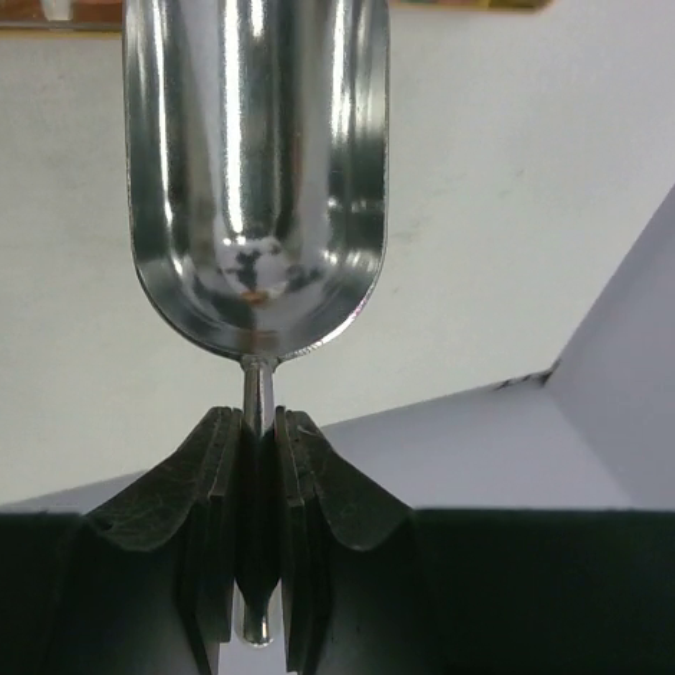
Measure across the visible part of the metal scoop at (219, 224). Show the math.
Real size ≈ 5.6 cm
Opposite edges: (131, 224), (384, 224)
Size in the image = 384 - 131 = 253 px
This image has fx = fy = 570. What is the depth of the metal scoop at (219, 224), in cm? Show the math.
Depth = focal length × real size / size in the image = 570 × 5.6 / 253 = 12.6 cm
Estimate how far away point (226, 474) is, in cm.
9.7
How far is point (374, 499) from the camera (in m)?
0.085
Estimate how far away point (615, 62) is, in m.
0.349
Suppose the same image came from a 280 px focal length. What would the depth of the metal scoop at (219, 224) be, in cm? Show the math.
Depth = focal length × real size / size in the image = 280 × 5.6 / 253 = 6.2 cm
